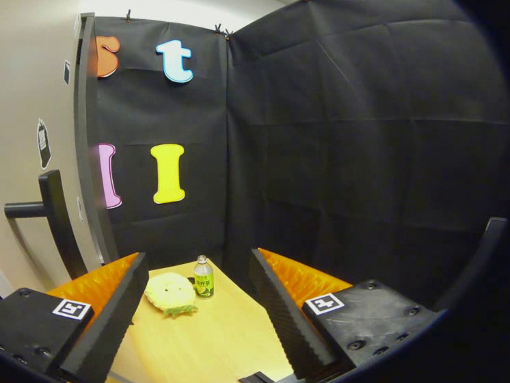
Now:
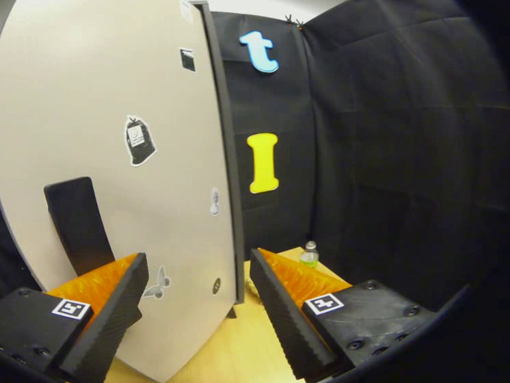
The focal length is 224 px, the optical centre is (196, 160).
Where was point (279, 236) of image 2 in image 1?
[190, 246]
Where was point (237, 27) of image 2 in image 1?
[158, 36]
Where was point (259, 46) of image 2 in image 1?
[176, 56]
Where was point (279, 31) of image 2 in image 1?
[204, 40]
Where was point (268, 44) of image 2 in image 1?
[186, 54]
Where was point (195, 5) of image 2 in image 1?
[82, 17]
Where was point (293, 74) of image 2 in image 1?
[210, 84]
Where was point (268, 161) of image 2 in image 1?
[173, 172]
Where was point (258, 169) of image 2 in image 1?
[161, 179]
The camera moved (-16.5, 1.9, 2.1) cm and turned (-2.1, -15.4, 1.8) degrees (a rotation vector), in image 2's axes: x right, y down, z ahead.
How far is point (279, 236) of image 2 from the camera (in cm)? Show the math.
Same point in image 1: (190, 246)
Lens distortion: too large to triangulate
Depth ≈ 112.0 cm
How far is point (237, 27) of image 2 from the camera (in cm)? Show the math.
Same point in image 1: (158, 36)
Lens distortion: too large to triangulate
Depth ≈ 94.5 cm
